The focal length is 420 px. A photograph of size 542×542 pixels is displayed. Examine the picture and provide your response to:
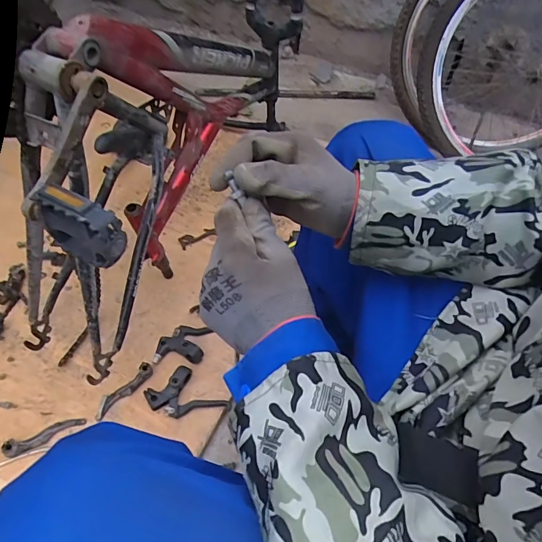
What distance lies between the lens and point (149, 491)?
0.259 m

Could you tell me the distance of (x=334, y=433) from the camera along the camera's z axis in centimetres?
25.7

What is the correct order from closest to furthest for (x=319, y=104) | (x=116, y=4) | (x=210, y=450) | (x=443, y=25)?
(x=210, y=450) < (x=443, y=25) < (x=319, y=104) < (x=116, y=4)

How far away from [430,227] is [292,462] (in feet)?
0.782

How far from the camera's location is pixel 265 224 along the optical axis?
13.91 inches

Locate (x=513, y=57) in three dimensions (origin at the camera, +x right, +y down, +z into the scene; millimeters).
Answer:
(725, -639, 1266)

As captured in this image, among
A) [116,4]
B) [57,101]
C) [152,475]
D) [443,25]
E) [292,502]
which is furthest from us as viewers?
[116,4]

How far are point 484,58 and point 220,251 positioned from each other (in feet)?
4.394

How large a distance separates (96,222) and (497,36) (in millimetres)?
1402

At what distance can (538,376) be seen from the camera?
0.262 metres

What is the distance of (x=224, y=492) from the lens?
0.279 metres

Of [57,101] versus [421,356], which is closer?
[421,356]

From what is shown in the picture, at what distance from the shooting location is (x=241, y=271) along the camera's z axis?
318 millimetres

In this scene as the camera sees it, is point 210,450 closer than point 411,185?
No

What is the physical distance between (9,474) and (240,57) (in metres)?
0.831

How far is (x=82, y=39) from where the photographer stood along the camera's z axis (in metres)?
0.496

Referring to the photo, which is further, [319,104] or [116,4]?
[116,4]

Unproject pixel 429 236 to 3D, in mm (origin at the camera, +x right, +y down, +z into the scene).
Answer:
(142, -31, 378)

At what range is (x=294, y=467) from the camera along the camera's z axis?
0.237 meters

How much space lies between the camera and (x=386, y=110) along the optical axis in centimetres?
161.0

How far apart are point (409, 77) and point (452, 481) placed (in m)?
1.371

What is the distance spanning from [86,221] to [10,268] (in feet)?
1.989

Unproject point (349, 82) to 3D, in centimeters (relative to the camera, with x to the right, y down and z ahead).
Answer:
(29.8, -71.6, 160.7)
